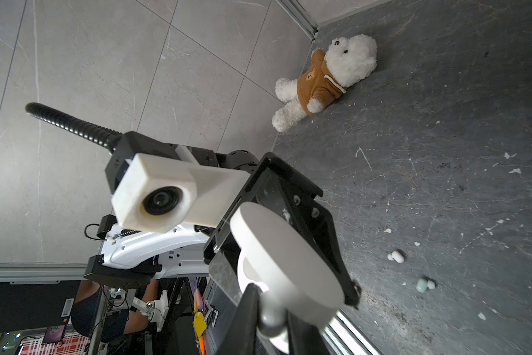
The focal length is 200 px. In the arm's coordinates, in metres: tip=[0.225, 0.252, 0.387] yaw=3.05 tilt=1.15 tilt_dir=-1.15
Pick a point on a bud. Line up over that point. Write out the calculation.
Bud: at (271, 312)
Where the gripper would land: (444, 284)
Gap right in the picture ≈ 0.013 m (as if seen from straight overhead; perspective puts the point's pixel left of the landing spot)
Gap up in the picture ≈ -0.005 m
Picture right, in the arm's axes = (cos(yaw), sin(yaw)) = (cos(3.05), sin(3.05)) = (-0.996, 0.091)
Picture up, in the arm's axes = (-sin(yaw), cos(yaw)) = (-0.091, -0.996)
Move = gap right × picture right + gap up × picture up = 0.013 × (-0.996, 0.091) + (-0.005) × (-0.091, -0.996) = (-0.012, 0.006) m
Target = tip + move = (0.225, 0.252) + (-0.012, 0.006) = (0.213, 0.258) m
Length of the move = √((-0.012)² + 0.006²) = 0.013 m
Lined up before moving (within 0.02 m)? 0.013 < 0.02, so yes
